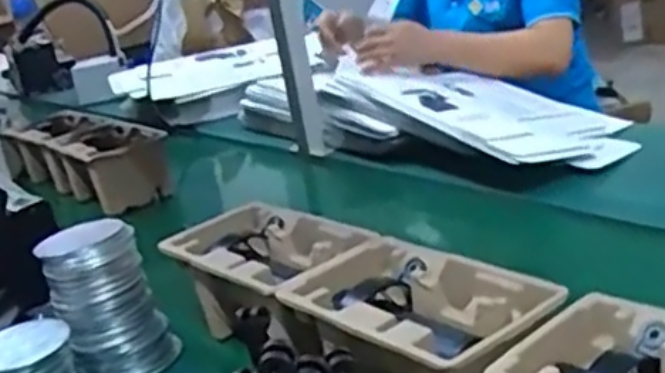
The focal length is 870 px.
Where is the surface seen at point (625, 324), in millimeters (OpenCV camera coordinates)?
(220, 104, 656)

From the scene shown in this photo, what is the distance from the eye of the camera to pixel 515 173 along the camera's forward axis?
1.34m

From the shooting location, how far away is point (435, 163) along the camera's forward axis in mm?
1439

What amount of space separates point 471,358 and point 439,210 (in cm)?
86.0

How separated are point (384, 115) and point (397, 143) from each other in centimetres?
5.4

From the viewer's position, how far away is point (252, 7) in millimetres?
2495

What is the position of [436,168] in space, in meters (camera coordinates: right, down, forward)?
(0.171, -0.030, 1.438)

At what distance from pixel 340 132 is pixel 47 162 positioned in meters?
0.54

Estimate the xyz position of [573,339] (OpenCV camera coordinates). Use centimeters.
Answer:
(18.3, 11.6, 66.1)

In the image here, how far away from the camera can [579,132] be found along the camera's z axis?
1352 mm

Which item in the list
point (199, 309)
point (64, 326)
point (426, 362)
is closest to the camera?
point (426, 362)

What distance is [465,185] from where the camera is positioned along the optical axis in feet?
4.66

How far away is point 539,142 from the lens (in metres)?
1.27

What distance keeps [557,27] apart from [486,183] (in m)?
0.38

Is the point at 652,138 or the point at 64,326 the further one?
the point at 652,138

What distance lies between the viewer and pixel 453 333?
697mm

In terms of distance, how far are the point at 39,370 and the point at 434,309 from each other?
379 millimetres

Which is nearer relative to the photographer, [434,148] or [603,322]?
[603,322]

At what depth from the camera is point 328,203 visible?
1569 millimetres

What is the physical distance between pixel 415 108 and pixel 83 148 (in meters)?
0.56

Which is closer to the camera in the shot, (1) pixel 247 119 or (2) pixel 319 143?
(2) pixel 319 143

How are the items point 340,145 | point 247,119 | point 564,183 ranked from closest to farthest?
point 564,183 < point 340,145 < point 247,119

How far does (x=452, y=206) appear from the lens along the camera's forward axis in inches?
58.26
